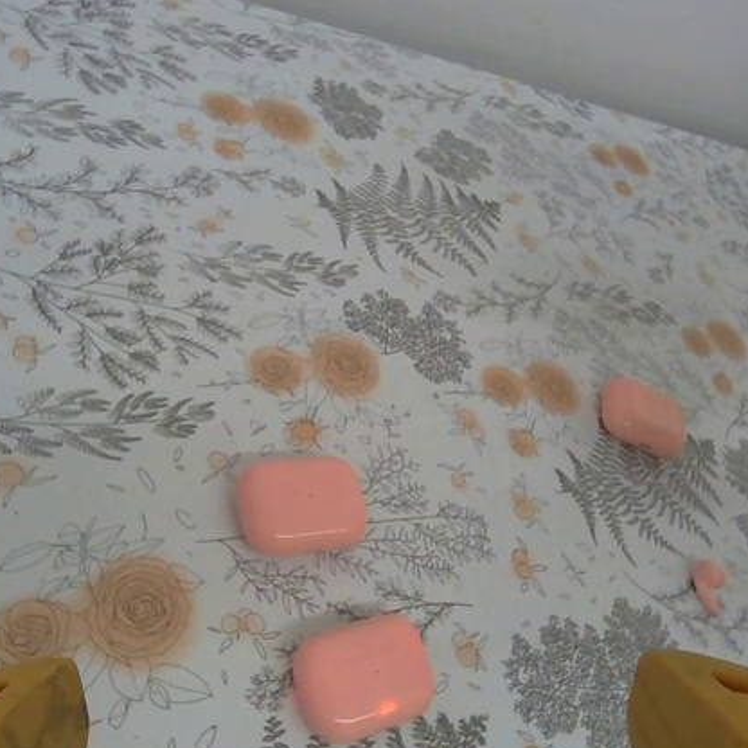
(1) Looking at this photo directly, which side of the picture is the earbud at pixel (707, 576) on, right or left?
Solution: right
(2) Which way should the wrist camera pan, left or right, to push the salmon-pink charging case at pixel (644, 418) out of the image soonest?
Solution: left
